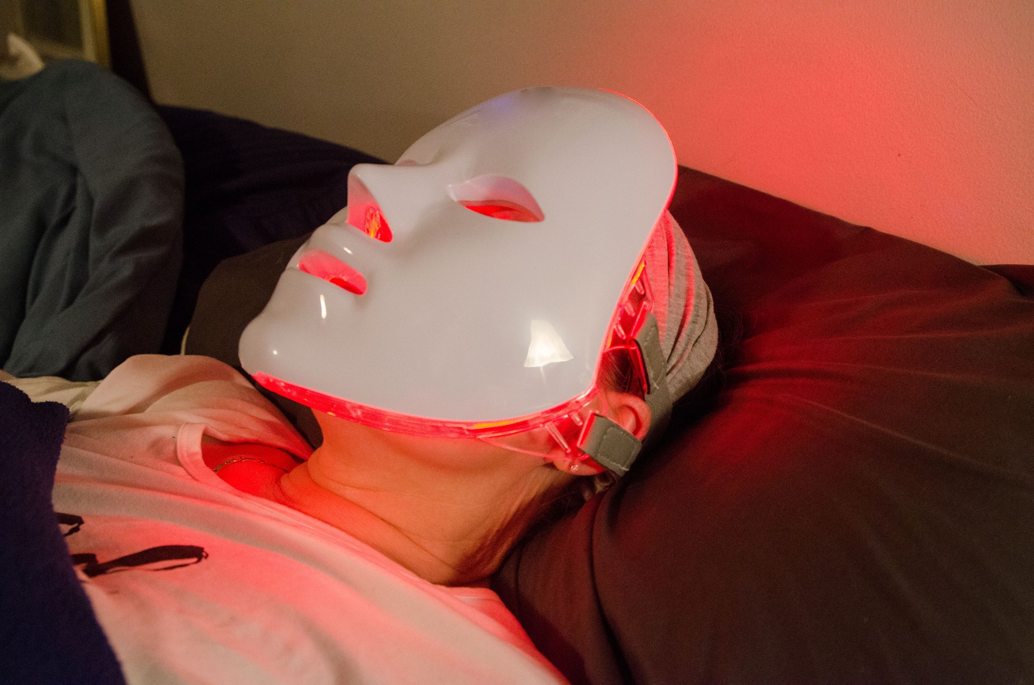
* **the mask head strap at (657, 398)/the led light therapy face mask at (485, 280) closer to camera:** The led light therapy face mask.
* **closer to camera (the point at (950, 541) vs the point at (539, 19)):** The point at (950, 541).
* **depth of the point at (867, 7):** 474 millimetres.
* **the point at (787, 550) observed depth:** 366 millimetres.
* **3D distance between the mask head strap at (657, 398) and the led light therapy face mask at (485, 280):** 124 millimetres.
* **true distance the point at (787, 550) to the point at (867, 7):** 305 millimetres.
